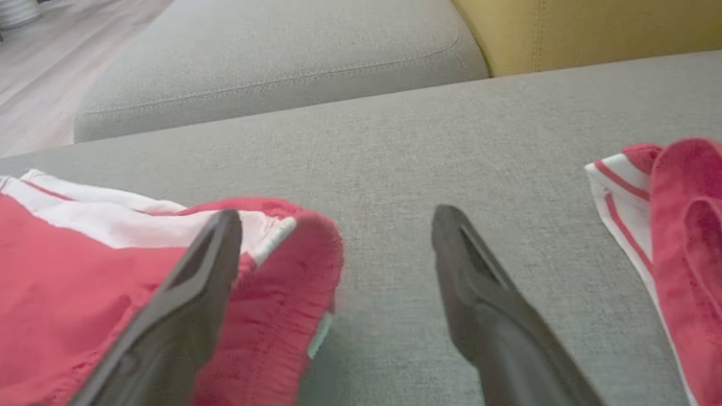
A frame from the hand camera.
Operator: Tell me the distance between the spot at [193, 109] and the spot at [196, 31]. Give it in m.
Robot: 0.172 metres
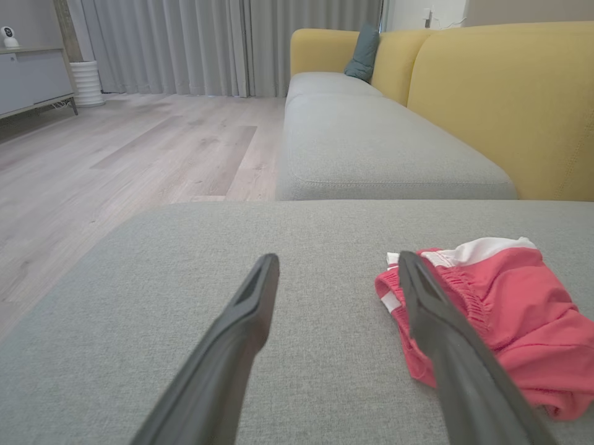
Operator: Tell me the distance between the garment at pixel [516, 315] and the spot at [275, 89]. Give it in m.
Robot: 3.810 metres
